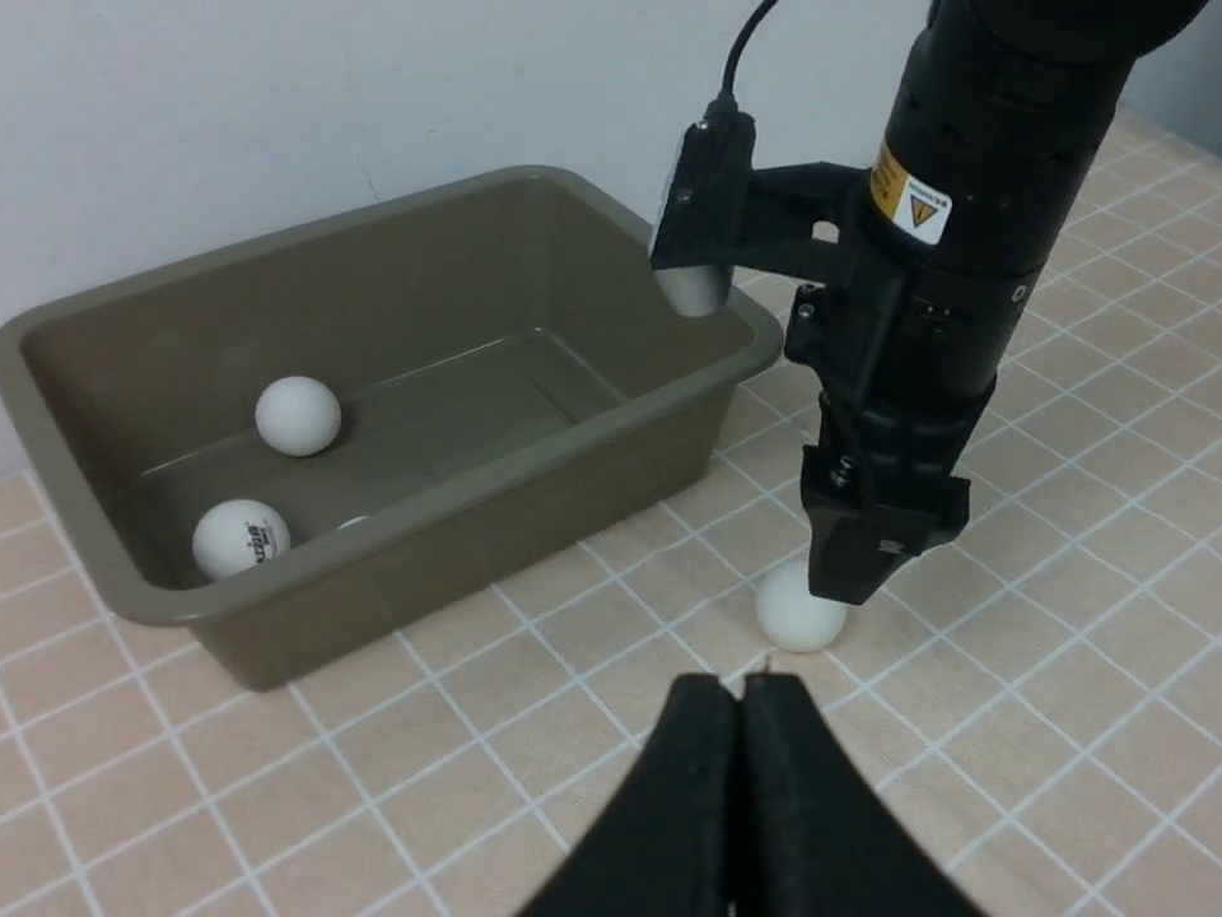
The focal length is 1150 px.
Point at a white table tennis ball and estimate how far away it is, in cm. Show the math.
Location: (297, 409)
Edge pixels: (260, 397), (336, 435)
Apparent span = √((336 − 260)² + (435 − 397)²) = 85 px
Real span ≈ 4.1 cm
Distance from the camera = focal length × real span ÷ apparent span = 1150 × 4.1 ÷ 85 = 55.5 cm
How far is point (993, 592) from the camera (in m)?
0.55
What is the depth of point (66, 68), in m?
0.50
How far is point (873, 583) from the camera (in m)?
0.40
